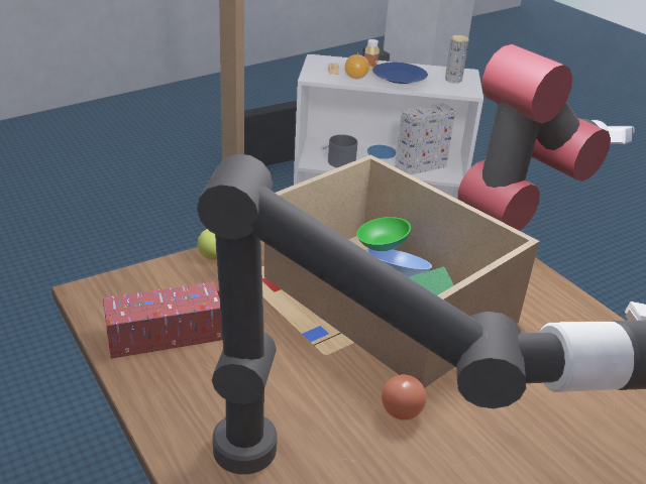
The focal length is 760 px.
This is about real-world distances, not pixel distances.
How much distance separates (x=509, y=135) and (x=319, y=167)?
115.7cm

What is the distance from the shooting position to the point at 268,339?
3.215 feet

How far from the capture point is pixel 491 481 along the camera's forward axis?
103.8 centimetres

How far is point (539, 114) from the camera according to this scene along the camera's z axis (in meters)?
1.28

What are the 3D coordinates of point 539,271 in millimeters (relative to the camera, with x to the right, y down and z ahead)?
(415, 57, 1464)

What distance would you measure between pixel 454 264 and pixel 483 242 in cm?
8.9

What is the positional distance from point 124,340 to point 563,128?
0.82 meters

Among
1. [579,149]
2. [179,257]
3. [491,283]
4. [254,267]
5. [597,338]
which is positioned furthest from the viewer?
[179,257]

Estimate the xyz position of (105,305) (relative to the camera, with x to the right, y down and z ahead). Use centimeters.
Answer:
(-34.1, 9.9, 119.8)

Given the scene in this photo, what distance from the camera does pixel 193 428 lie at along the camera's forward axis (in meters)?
1.09

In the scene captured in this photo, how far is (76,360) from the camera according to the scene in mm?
2478

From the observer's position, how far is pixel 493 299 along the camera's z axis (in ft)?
3.98

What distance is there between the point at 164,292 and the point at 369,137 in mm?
1487

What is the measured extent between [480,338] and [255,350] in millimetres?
298

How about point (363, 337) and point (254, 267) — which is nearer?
point (254, 267)

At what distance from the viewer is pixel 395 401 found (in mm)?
1088

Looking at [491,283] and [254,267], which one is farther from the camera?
[491,283]

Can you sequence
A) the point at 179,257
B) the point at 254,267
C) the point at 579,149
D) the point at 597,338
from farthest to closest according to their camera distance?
the point at 179,257 > the point at 579,149 > the point at 254,267 > the point at 597,338

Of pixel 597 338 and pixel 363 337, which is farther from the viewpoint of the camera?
pixel 363 337

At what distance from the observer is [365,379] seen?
3.903ft

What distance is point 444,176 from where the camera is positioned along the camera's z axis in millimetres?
2425

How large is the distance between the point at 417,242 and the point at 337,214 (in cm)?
16.0

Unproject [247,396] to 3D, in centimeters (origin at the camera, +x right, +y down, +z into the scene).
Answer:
(-9.3, 19.2, 94.9)
